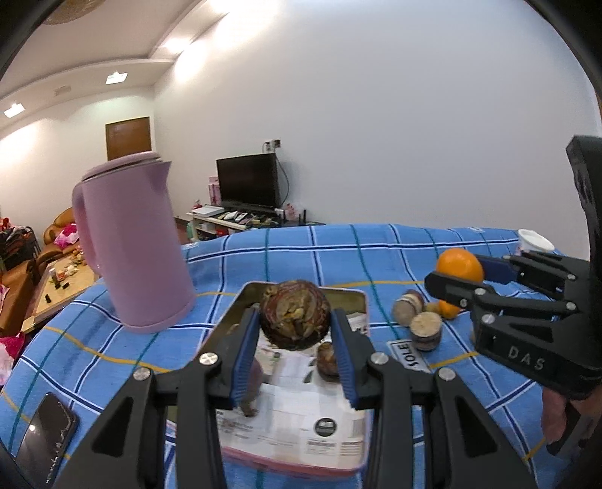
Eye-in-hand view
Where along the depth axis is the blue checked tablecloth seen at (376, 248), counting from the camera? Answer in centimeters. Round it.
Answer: 38 cm
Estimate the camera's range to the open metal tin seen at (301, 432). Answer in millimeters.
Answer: 150 mm
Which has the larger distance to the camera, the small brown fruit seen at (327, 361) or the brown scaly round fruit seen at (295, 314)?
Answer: the small brown fruit
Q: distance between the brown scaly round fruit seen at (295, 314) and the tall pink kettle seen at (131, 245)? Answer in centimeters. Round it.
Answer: 23 cm
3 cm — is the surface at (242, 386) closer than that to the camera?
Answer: no
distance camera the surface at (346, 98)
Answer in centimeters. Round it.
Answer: 122 cm
